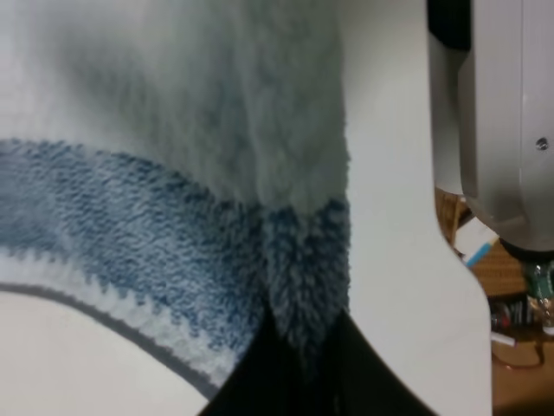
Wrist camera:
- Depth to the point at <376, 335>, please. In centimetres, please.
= 26.4
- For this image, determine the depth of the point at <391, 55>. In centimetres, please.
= 21.7
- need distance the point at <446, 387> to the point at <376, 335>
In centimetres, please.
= 5.1
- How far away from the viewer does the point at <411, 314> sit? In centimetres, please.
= 26.1
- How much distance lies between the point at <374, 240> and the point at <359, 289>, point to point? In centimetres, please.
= 2.6
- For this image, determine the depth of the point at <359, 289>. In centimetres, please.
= 25.4
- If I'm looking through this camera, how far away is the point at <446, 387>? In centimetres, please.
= 27.7
